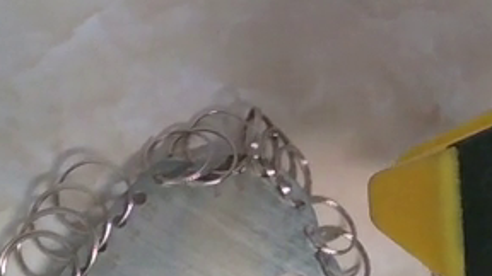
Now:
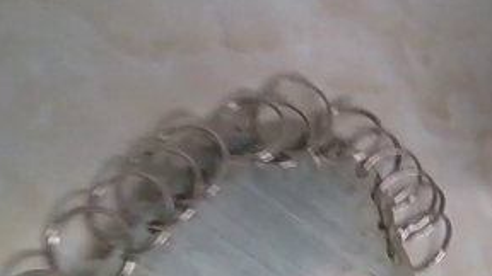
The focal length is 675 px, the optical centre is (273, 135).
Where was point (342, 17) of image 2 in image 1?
out of view
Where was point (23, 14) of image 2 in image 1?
out of view
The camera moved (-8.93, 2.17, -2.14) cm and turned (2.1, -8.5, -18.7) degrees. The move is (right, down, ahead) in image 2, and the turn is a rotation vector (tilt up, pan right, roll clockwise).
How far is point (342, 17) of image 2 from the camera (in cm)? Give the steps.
Match in image 1: out of view, so can't triangulate
Depth ≈ 22.6 cm
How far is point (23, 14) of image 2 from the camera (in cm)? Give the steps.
Match in image 1: out of view, so can't triangulate
Depth ≈ 18.2 cm
